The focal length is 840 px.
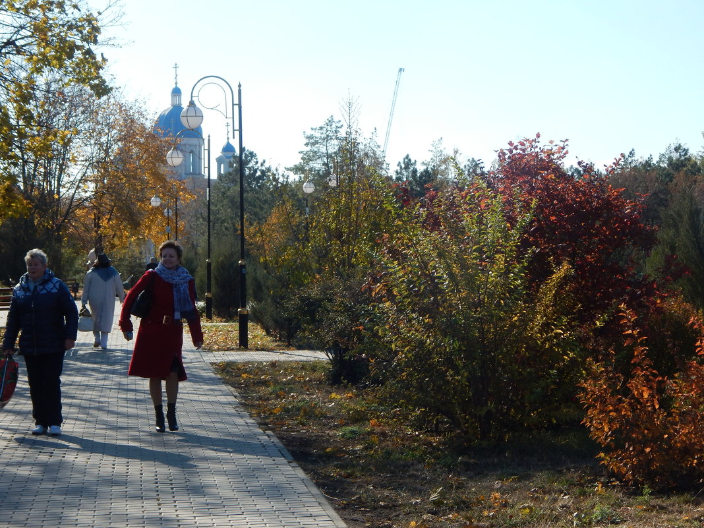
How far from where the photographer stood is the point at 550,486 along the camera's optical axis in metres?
6.05

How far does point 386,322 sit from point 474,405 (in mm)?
1114

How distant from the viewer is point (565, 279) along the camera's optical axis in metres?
9.00

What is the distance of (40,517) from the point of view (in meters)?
5.07

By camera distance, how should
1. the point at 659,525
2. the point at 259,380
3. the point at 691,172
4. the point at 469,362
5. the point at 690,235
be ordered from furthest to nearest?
the point at 691,172 → the point at 690,235 → the point at 259,380 → the point at 469,362 → the point at 659,525

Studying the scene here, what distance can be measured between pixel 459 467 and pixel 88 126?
102ft

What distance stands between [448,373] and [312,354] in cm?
884

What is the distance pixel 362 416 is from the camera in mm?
9188

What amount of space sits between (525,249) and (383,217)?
19.2 ft

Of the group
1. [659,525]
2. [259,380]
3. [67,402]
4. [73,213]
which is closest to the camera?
[659,525]

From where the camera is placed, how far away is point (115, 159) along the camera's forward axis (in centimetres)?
3819

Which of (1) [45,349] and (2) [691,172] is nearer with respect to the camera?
(1) [45,349]

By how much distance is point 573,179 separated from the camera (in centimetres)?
1041

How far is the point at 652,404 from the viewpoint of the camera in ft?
21.2

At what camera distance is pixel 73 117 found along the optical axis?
31.9 metres

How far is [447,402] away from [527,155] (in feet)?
15.1

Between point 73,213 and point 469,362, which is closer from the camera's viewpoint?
point 469,362

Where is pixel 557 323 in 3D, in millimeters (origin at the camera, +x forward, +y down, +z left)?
(7406, 526, -1821)

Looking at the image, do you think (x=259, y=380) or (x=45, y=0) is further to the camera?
(x=45, y=0)

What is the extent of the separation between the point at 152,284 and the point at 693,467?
16.1 feet

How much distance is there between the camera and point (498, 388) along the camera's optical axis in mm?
7367

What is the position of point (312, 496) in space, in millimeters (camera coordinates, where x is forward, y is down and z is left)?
(5738, 1599, 269)

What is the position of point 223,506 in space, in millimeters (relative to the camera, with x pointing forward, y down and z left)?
(5395, 1567, 832)
